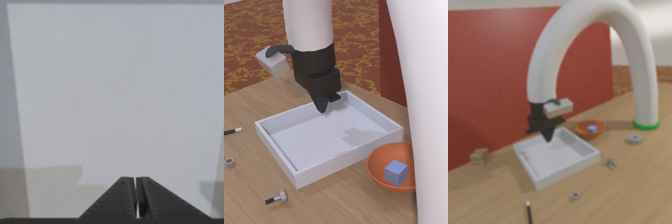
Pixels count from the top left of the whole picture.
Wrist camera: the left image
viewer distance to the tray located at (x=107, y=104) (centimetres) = 17.2
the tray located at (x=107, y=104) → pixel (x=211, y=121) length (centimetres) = 7.2
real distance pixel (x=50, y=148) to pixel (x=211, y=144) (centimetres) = 11.3
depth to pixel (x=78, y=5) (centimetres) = 15.3
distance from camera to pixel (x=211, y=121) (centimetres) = 17.7
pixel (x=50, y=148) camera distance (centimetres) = 18.2
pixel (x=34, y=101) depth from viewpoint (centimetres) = 17.1
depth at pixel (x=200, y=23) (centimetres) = 15.7
